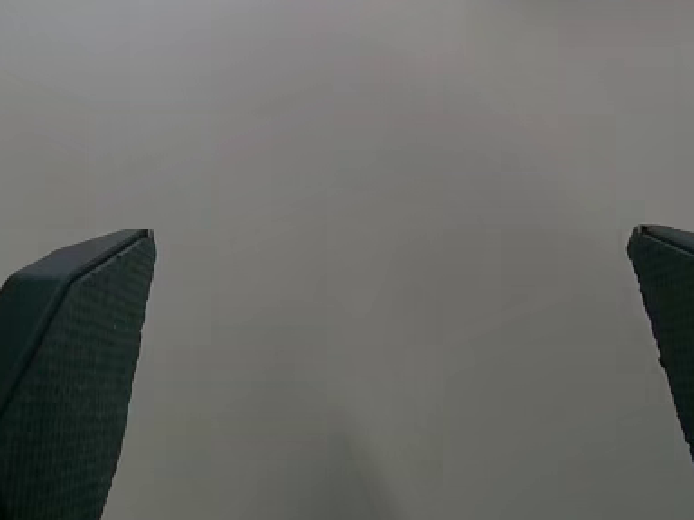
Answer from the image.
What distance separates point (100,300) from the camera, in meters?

0.08m.

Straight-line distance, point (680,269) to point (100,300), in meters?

0.07m.

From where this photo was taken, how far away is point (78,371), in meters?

0.07m.

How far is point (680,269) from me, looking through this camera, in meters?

0.09m.

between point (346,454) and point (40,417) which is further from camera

Point (346,454).

